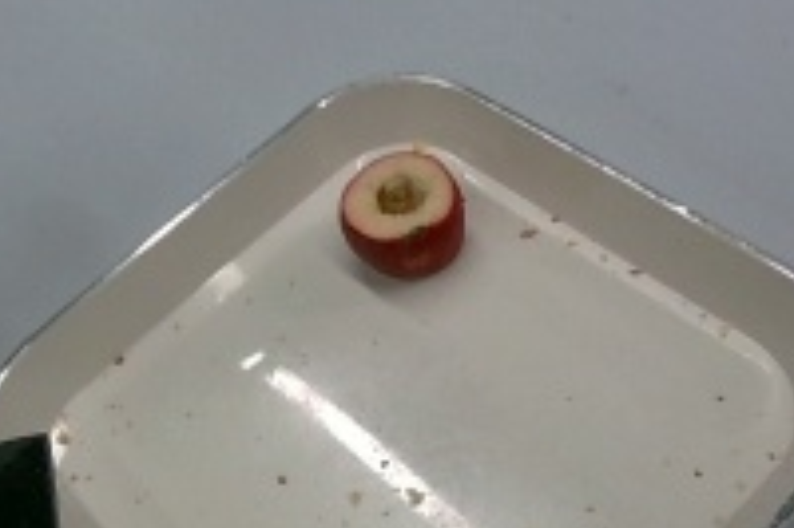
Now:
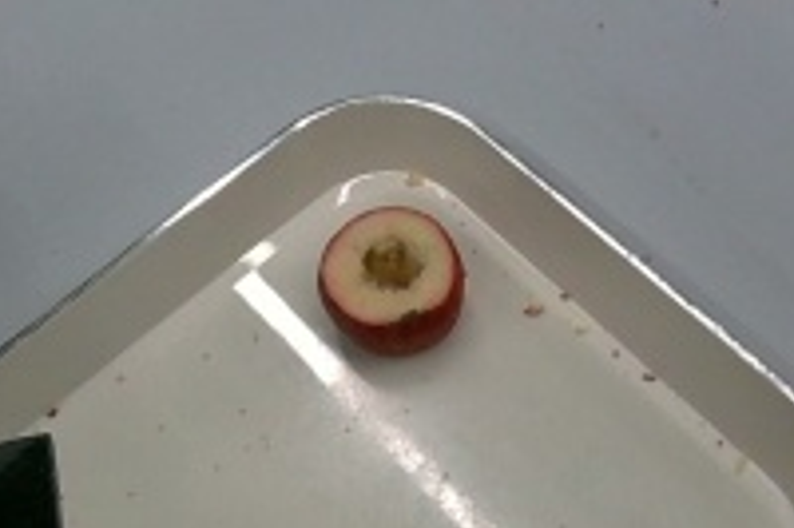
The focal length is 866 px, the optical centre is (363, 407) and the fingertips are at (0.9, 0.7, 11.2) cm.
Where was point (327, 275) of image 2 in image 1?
[346, 209]
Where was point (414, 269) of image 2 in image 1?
[419, 197]
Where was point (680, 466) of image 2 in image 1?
[670, 338]
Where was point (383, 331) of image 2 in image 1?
[396, 249]
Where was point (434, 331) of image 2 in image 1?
[442, 250]
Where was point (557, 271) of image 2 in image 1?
[547, 200]
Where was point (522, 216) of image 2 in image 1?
[512, 159]
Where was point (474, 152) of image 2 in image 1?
[466, 113]
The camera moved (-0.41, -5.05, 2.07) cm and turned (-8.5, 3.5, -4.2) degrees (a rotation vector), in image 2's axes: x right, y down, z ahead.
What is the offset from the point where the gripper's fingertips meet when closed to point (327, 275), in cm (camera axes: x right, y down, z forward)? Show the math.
In image 1: (346, 209)
Lens distortion: small
Corrected for the turn = (346, 209) rotated by (8.5, -3.5, 4.2) degrees = (311, 65)
Disparity in y = 65 - 275 = -210 px
Pixels from centre = 65 - 407 = -342 px
Depth = (focal length × move down - pixels from centre × move ahead) / disparity = (866 × (-5.05) - (-342) × 2.07) / (-210) = (-4373.3 - (-707.94)) / (-210) = -3665.36 / (-210) = 17.5 cm
Right of the camera = (x - centre x) × depth / focal length = (327 - 363) × 17.5 / 866 = -0.7 cm
Down from the camera = (y - centre y) × depth / focal length = (275 - 407) × 17.5 / 866 = -2.7 cm
Offset = (right, down, depth) - fingertips = (-0.7, -2.7, 17.5) - (0.9, 0.7, 11.2) = (-1.6, -3.4, 6.3) cm
Between the fingers? no
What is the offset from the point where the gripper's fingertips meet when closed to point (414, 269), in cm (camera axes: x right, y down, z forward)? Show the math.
In image 1: (419, 197)
Lens distortion: small
Corrected for the turn = (419, 197) rotated by (8.5, -3.5, 4.2) degrees = (388, 59)
Disparity in y = 59 - 269 = -210 px
Pixels from centre = 59 - 407 = -348 px
Depth = (focal length × move down - pixels from centre × move ahead) / disparity = (866 × (-5.05) - (-348) × 2.07) / (-210) = (-4373.3 - (-720.36)) / (-210) = -3652.94 / (-210) = 17.4 cm
Right of the camera = (x - centre x) × depth / focal length = (414 - 363) × 17.4 / 866 = 1.0 cm
Down from the camera = (y - centre y) × depth / focal length = (269 - 407) × 17.4 / 866 = -2.8 cm
Offset = (right, down, depth) - fingertips = (1.0, -2.8, 17.4) - (0.9, 0.7, 11.2) = (0.1, -3.5, 6.2) cm
Between the fingers? no
